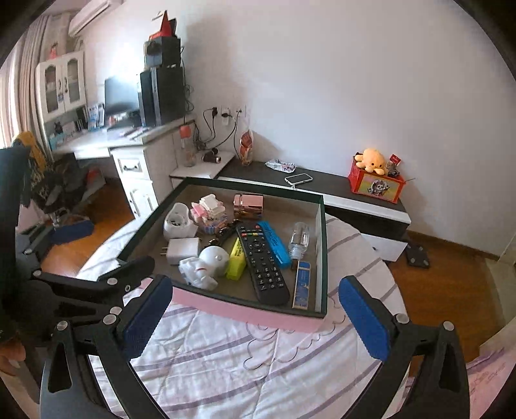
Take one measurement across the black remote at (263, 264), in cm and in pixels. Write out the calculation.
Physical size ≈ 4.3 cm
Edge pixels: (248, 269), (277, 260)
Size in the image = √((277 - 248)² + (269 - 260)²) = 30 px
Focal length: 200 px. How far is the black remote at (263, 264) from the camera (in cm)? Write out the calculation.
Depth = focal length · physical size / size in the image = 200 · 4.3 / 30 = 28.7 cm
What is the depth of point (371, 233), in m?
0.975
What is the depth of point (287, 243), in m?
0.325
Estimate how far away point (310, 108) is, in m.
1.003
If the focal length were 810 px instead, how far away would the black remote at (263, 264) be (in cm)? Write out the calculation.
Depth = focal length · physical size / size in the image = 810 · 4.3 / 30 = 116.1 cm
